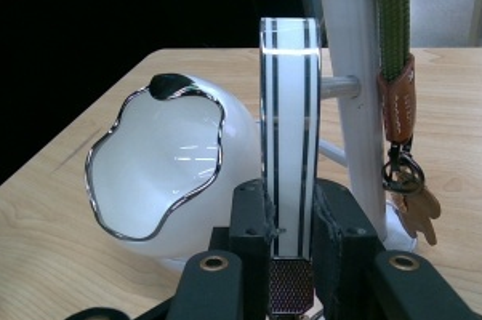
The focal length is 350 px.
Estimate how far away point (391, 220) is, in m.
0.235
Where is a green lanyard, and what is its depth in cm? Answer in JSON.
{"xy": [394, 29], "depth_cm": 12.3}
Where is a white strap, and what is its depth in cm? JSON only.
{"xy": [289, 135], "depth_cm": 9.0}
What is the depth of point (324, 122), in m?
0.342
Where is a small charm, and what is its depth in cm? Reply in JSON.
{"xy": [421, 213], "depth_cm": 19.1}
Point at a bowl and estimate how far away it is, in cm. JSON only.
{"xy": [162, 170], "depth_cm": 29.8}
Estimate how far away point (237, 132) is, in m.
0.216
